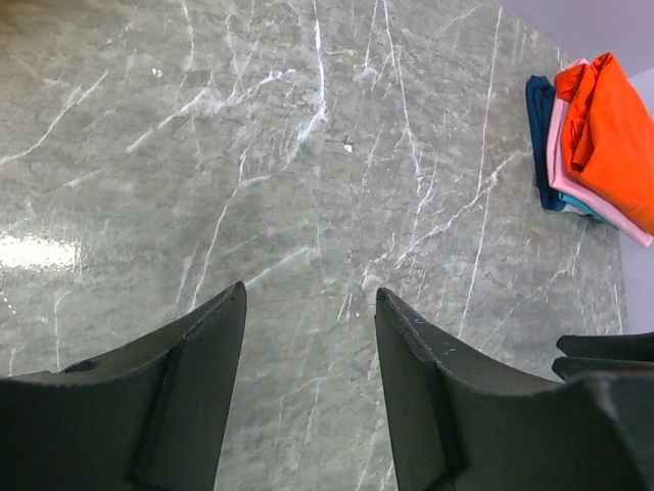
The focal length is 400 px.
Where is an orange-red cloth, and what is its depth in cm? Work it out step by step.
Pixel: (607, 135)
Endpoints: (599, 56), (614, 205)
Size in pixels = √((614 - 599)² + (205 - 56)²) = 150 px
Actual size ≈ 20.3 cm
Depth = focal length × actual size / size in pixels = 400 × 20.3 / 150 = 54.1 cm
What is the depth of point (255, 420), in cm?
30.5
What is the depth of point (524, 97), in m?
0.584
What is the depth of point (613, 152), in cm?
49.8
